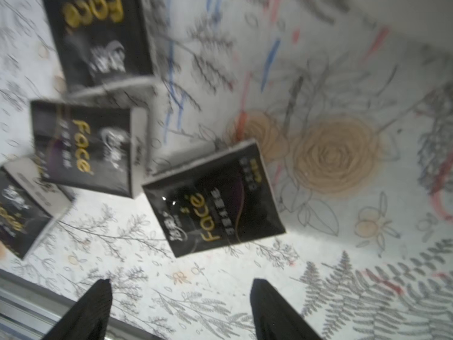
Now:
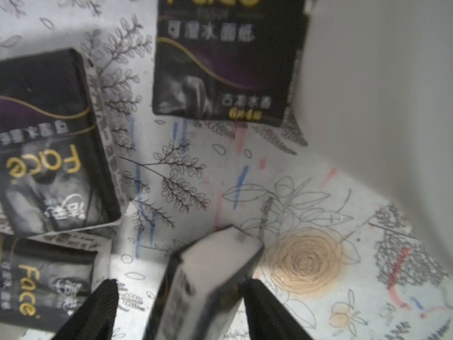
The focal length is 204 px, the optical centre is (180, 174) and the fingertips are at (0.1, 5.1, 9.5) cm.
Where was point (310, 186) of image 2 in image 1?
[347, 63]
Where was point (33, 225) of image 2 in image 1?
[84, 81]
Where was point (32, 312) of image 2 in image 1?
[87, 169]
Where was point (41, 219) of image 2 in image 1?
[90, 75]
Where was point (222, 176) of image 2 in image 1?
[252, 53]
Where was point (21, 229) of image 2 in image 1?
[74, 86]
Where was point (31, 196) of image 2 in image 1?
[83, 48]
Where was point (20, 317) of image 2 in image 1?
[78, 173]
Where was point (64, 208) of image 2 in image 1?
[109, 61]
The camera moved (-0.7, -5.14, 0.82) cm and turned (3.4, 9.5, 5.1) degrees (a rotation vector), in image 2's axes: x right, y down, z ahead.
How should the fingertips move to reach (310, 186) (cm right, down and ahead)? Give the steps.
Same point in image 1: (347, 63)
Lens distortion: small
Corrected for the turn = (347, 63) rotated by (-3.4, -9.5, -5.1) degrees = (285, 78)
Disparity in y = 78 - 186 = -108 px
Pixels from centre = 78 - 174 = -96 px
Depth = (focal length · move down - pixels from centre · move ahead) / disparity = (204 · (-5.14) - (-96) · 0.82) / (-108) = (-1048.56 - (-78.72)) / (-108) = -969.84 / (-108) = 9.0 cm
Right of the camera = (x - centre x) · depth / focal length = (310 - 180) · 9.0 / 204 = 5.7 cm
Down from the camera = (y - centre y) · depth / focal length = (186 - 174) · 9.0 / 204 = 0.5 cm
From the fingertips = (right, down, depth) - fingertips = (5.7, 0.5, 9.0) - (0.1, 5.1, 9.5) = (5.6, -4.6, -0.5) cm
Between the fingers? no
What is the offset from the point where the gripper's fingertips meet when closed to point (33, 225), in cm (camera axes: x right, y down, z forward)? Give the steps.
Same point in image 1: (84, 81)
Lens distortion: small
Corrected for the turn = (84, 81) rotated by (-3.4, -9.5, -5.1) degrees = (34, 98)
Disparity in y = 98 - 225 = -127 px
Pixels from centre = 98 - 174 = -76 px
Depth = (focal length · move down - pixels from centre · move ahead) / disparity = (204 · (-5.14) - (-76) · 0.82) / (-127) = (-1048.56 - (-62.32)) / (-127) = -986.24 / (-127) = 7.8 cm
Right of the camera = (x - centre x) · depth / focal length = (33 - 180) · 7.8 / 204 = -5.6 cm
Down from the camera = (y - centre y) · depth / focal length = (225 - 174) · 7.8 / 204 = 1.9 cm
From the fingertips = (right, down, depth) - fingertips = (-5.6, 1.9, 7.8) - (0.1, 5.1, 9.5) = (-5.7, -3.2, -1.7) cm
Between the fingers? no
